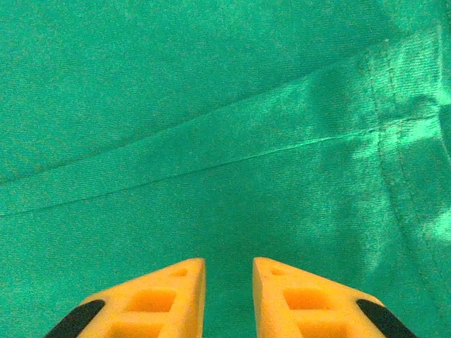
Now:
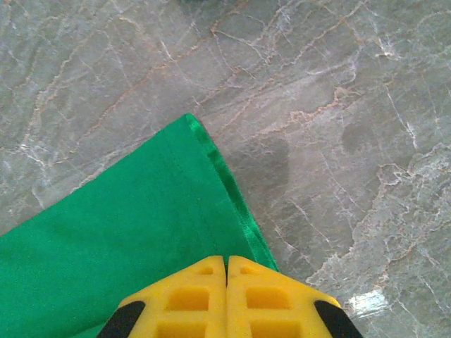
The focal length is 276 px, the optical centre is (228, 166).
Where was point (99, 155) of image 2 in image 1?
out of view
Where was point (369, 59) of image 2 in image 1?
out of view
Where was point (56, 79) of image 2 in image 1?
out of view
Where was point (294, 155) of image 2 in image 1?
out of view
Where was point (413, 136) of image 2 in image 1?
out of view
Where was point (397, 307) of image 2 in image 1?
out of view
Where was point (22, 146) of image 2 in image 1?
out of view
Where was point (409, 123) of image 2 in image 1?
out of view
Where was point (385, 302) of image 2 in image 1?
out of view
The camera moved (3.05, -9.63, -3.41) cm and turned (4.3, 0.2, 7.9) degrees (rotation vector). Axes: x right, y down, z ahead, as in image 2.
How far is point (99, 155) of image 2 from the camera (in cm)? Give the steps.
Same point in image 1: out of view, so can't triangulate
Depth ≈ 14.3 cm
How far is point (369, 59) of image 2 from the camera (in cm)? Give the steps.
Same point in image 1: out of view, so can't triangulate
Depth ≈ 12.8 cm
